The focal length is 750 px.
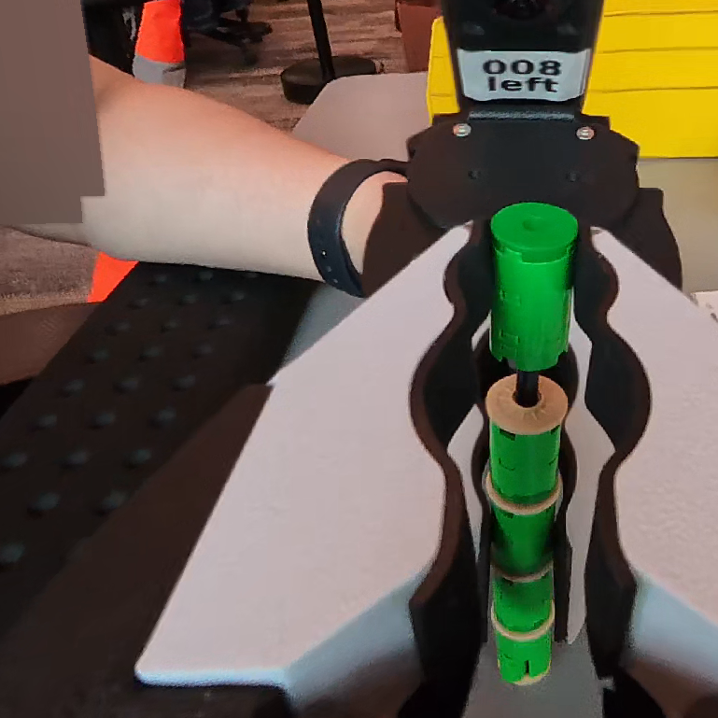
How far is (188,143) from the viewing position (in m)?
0.404

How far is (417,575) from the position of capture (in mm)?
74

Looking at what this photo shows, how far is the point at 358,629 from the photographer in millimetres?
71

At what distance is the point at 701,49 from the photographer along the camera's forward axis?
417 mm

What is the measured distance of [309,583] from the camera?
0.249ft

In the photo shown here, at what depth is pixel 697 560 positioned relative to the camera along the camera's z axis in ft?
0.225

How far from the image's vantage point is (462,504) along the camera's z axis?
0.081 metres
